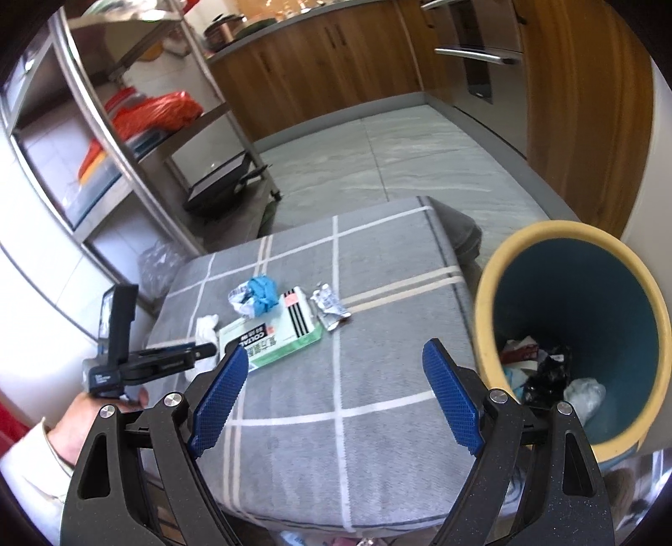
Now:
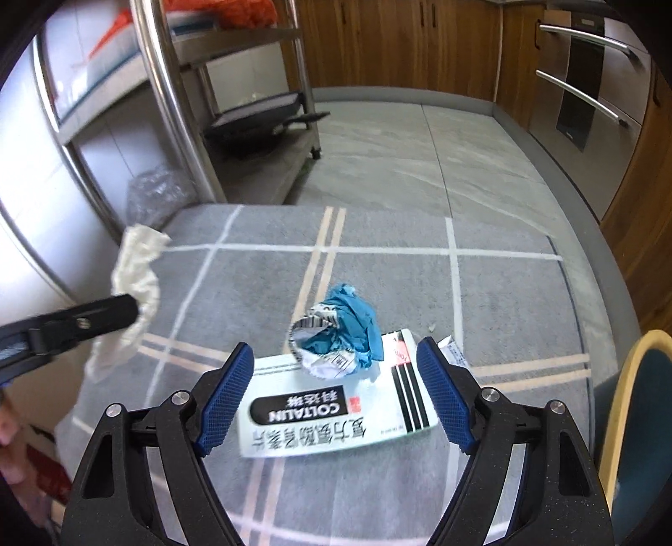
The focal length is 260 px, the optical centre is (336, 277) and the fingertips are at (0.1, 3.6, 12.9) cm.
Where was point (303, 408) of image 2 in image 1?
[248, 339]
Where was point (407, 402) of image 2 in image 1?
[296, 322]
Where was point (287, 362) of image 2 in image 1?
[240, 321]
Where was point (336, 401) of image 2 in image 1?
[262, 331]
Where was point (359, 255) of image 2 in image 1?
[280, 258]
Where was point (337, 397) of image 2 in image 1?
[262, 329]
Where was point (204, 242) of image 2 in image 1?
[197, 281]
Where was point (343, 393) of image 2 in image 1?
[265, 326]
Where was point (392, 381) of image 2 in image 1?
[288, 314]
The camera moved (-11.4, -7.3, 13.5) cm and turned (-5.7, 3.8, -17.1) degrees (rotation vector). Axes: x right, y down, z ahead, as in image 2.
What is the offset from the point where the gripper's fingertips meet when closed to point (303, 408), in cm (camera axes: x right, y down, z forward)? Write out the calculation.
Same point in image 1: (248, 339)
Lens distortion: too large to triangulate
Estimated depth ≈ 14.6 cm
Right of the camera ≈ -2.1 cm
Down from the camera ≈ 8.1 cm
Offset = (right, down, depth) − fingertips = (-2.1, 8.1, 14.6) − (0.1, 3.6, 12.9) = (-2.2, 4.5, 1.7) cm
Between the fingers? no
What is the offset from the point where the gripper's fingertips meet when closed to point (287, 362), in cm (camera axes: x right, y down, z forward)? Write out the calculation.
Same point in image 1: (240, 321)
Lens distortion: small
Without the rotation = (240, 321) rotated by (5.7, -3.8, 17.1) degrees = (216, 263)
Shift in y = 263 − 362 = -99 px
Pixels from centre = 263 − 277 = -14 px
Depth = (focal length × move down − pixels from centre × move ahead) ÷ shift = (260 × (-7.3) − (-14) × 13.5) ÷ (-99) = (-1898 − (-189)) ÷ (-99) = -1709 ÷ (-99) = 17.3 cm
Right of the camera ≈ -3.4 cm
Down from the camera ≈ 6.0 cm
Offset = (right, down, depth) − fingertips = (-3.4, 6.0, 17.3) − (0.1, 3.6, 12.9) = (-3.5, 2.4, 4.4) cm
Between the fingers? no
